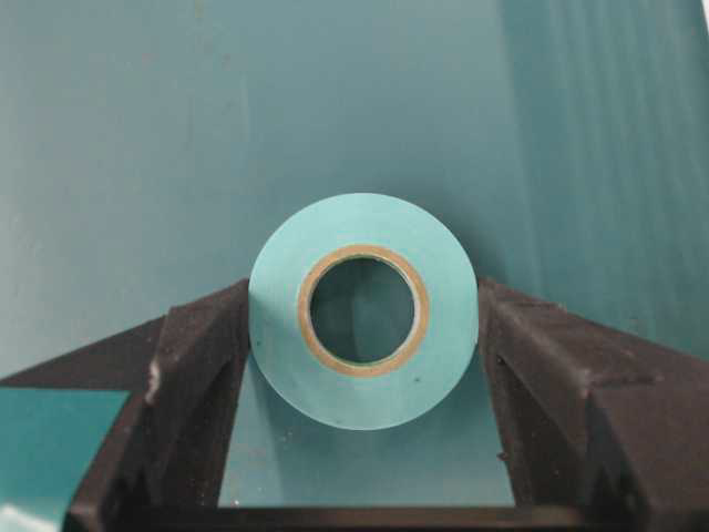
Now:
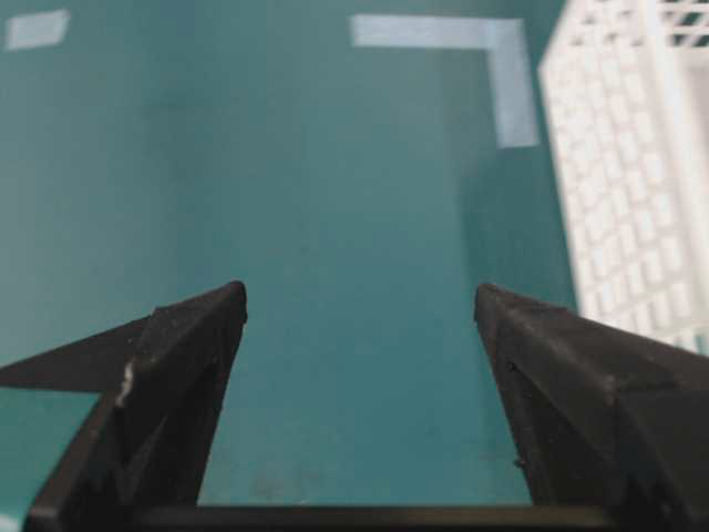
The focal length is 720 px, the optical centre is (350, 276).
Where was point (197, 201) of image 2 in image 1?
out of view
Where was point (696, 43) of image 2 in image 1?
out of view
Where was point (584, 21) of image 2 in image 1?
out of view
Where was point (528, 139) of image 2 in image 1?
out of view
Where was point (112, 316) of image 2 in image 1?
out of view
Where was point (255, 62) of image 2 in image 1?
out of view
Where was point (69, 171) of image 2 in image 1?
out of view
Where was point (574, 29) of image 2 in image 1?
out of view
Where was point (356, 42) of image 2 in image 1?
out of view
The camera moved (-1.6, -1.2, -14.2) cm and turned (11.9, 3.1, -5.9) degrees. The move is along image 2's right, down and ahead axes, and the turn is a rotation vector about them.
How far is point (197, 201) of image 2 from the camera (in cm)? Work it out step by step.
Same point in image 1: out of view, so can't triangulate
Depth by eye ≈ 32.9 cm
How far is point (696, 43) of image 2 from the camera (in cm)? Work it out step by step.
Same point in image 1: out of view, so can't triangulate
Depth by eye ≈ 36.5 cm
